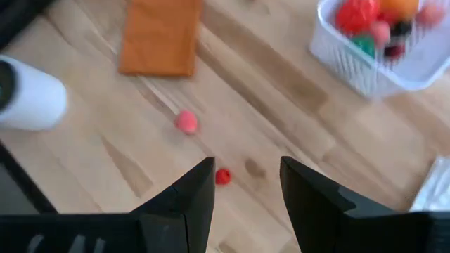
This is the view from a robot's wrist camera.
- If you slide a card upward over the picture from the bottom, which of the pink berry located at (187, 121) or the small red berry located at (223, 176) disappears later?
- The pink berry.
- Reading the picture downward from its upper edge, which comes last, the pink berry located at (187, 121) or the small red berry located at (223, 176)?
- The small red berry.
